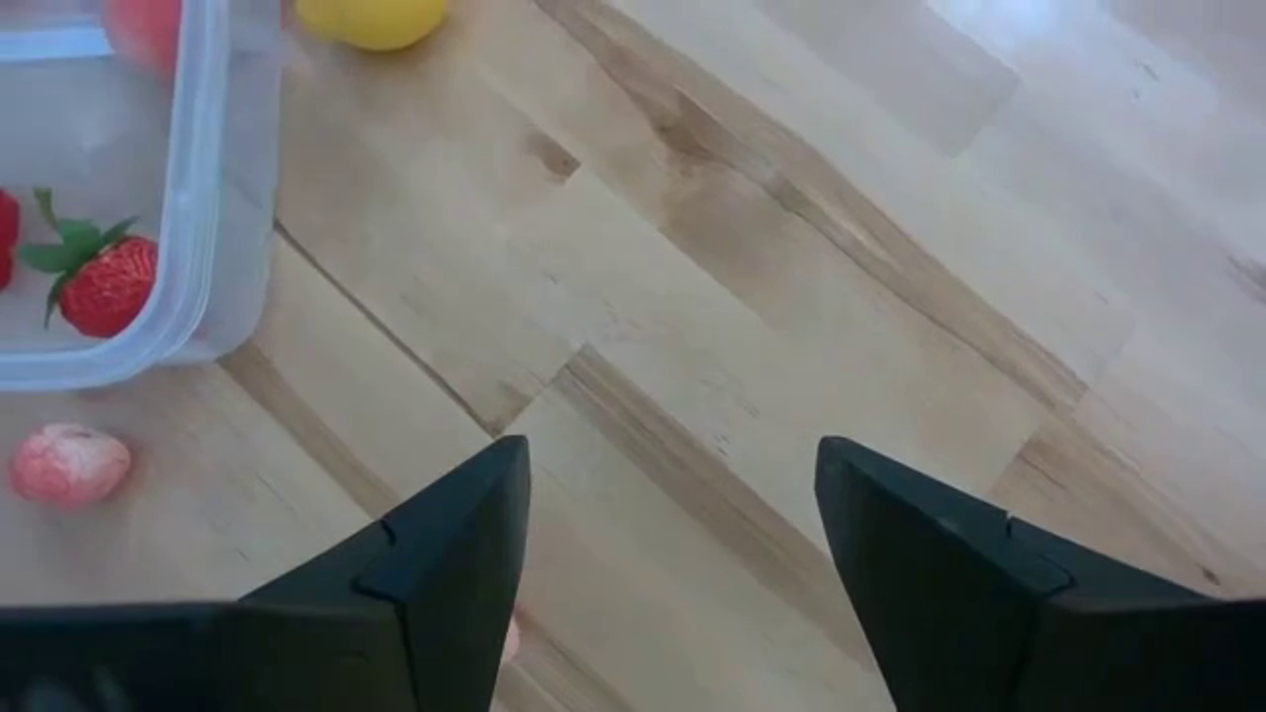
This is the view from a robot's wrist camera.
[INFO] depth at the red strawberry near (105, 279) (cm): 18.1
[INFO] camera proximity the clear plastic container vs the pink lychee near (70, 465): clear plastic container
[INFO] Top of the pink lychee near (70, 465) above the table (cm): 2.4
